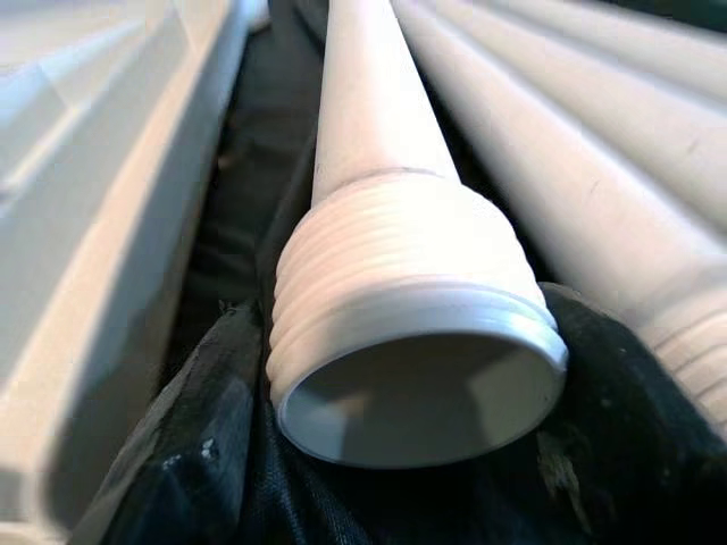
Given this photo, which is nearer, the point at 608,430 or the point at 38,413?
the point at 608,430

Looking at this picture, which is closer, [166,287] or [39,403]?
[39,403]

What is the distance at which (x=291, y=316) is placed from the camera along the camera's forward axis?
0.224ft

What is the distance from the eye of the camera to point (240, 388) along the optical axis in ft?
0.22

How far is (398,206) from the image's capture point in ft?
0.24

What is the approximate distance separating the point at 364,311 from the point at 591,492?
44 mm

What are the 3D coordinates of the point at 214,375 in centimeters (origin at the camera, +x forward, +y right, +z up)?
(6.8, -2.3, -1.6)

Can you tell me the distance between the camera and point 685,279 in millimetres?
83

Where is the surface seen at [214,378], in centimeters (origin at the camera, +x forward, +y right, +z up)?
(6.7, -2.3, -1.7)

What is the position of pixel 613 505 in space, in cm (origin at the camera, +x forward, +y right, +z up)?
(6.4, 3.5, -3.4)

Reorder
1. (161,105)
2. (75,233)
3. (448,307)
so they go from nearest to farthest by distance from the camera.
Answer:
1. (448,307)
2. (75,233)
3. (161,105)

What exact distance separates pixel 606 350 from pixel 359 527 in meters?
0.05

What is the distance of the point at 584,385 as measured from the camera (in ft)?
0.22

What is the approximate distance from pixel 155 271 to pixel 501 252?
0.10m

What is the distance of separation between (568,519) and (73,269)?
0.405ft

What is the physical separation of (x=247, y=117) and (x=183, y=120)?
57mm

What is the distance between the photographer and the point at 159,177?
0.15m

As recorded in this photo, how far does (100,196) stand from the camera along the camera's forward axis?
0.14 meters

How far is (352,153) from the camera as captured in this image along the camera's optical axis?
0.329 feet

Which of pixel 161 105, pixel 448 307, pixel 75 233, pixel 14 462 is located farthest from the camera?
pixel 161 105

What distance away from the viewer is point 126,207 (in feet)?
0.45

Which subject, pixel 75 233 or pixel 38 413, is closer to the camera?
pixel 38 413

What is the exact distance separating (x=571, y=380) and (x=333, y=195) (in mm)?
49
